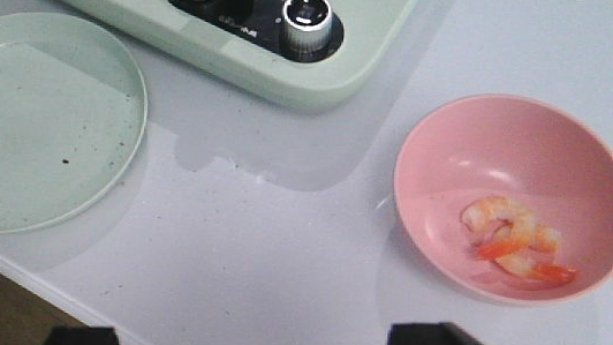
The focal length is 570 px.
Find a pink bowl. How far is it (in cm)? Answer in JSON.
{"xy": [483, 145], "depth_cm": 37.6}
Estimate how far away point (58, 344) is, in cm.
11.3
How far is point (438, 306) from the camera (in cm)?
36.4
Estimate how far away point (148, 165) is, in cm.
40.8
